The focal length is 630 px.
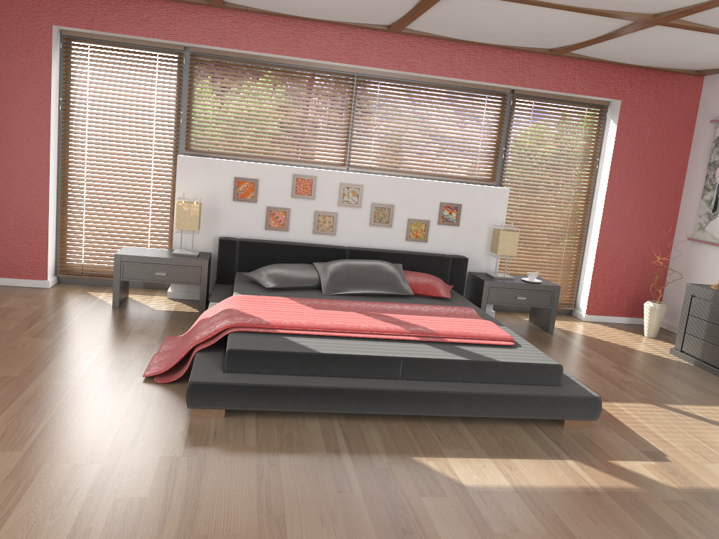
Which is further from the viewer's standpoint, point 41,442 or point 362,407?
point 362,407

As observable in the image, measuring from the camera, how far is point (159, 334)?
431 cm

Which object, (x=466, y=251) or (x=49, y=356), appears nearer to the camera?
(x=49, y=356)

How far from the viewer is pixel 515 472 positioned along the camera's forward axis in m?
2.84

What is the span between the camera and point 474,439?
315 centimetres

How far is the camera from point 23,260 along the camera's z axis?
519 cm

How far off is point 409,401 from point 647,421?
4.88ft

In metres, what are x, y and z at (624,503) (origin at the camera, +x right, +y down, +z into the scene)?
(1.12, 0.99, 2.67)

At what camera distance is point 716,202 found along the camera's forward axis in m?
5.61

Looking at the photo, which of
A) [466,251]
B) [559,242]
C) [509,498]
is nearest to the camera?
[509,498]

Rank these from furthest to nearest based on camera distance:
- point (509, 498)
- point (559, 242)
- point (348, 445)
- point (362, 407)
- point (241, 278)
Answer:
point (559, 242), point (241, 278), point (362, 407), point (348, 445), point (509, 498)

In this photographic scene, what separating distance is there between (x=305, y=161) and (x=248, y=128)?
0.58m

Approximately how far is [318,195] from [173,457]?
3125 mm

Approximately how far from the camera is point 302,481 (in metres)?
2.58

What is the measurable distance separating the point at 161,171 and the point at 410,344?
298 centimetres

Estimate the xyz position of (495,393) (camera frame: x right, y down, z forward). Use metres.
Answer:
(0.71, 0.65, 3.30)

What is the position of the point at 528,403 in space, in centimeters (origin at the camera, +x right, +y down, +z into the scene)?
(90, 71, 334)

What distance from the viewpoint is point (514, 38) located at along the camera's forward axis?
15.5ft

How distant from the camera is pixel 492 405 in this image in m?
3.30

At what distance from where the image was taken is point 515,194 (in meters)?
6.05

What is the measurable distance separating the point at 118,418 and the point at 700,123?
18.5 feet

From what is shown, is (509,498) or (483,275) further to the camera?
(483,275)

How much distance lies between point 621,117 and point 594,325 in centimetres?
196
